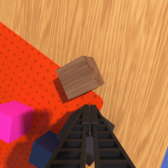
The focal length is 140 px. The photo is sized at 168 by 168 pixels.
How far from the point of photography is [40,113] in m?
0.271

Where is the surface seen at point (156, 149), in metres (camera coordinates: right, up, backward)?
(0.106, -0.096, -0.199)

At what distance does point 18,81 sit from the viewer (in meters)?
0.282

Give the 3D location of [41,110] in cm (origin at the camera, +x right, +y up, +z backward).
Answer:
(-8.2, -5.1, -26.9)

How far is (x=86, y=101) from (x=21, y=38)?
0.563 feet

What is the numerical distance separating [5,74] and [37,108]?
10.1cm

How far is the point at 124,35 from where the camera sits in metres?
0.197

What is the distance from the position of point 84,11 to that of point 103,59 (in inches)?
3.14

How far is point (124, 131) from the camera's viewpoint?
21.4cm

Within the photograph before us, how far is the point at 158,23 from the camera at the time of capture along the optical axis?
0.179m

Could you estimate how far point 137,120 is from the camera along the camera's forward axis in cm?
20.4

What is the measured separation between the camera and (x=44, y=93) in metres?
0.262

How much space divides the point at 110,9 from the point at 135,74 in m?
0.101

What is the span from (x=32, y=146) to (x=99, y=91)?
0.465ft

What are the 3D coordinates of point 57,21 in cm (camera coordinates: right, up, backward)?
(-4.5, 10.5, -23.5)

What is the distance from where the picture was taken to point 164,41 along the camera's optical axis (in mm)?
179

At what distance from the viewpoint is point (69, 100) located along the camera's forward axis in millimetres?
243
